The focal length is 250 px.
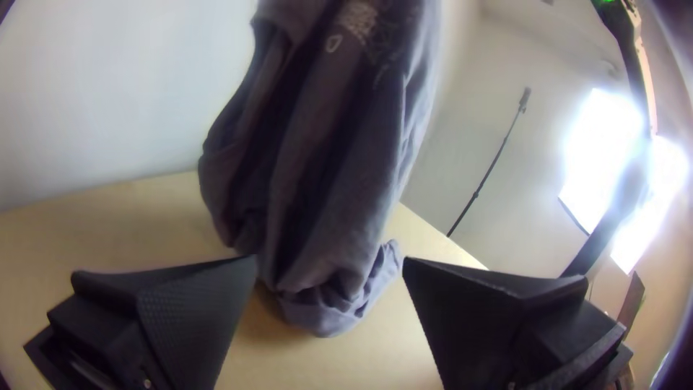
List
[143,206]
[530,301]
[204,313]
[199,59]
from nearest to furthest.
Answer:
[530,301] → [204,313] → [143,206] → [199,59]

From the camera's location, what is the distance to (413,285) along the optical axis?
0.314 ft

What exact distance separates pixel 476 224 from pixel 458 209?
187mm

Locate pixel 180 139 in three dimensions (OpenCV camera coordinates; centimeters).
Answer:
(-36.0, -14.7, 51.5)

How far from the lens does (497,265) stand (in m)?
1.495

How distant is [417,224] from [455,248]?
0.395 feet

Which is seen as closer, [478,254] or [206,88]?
[206,88]

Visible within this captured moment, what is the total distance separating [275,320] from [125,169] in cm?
48.6

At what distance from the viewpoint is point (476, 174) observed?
1515 millimetres

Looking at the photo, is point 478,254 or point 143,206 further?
point 478,254

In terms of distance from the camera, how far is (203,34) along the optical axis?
1.311ft

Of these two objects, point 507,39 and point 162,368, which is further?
point 507,39

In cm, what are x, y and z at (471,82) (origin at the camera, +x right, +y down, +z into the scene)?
(100.8, -83.0, 142.0)

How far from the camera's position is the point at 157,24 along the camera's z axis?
30.9cm

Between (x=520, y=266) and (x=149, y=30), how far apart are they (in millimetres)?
2210

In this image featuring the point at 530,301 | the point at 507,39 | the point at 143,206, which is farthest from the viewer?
the point at 507,39

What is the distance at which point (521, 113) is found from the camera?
87.5 cm

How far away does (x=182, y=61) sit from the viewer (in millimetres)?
405

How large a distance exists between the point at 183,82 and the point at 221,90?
10.4 centimetres

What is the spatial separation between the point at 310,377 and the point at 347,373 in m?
0.046

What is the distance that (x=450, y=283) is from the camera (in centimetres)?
7.1

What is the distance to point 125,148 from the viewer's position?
0.408 meters

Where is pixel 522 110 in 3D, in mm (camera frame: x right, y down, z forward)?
(922, -423, 867)
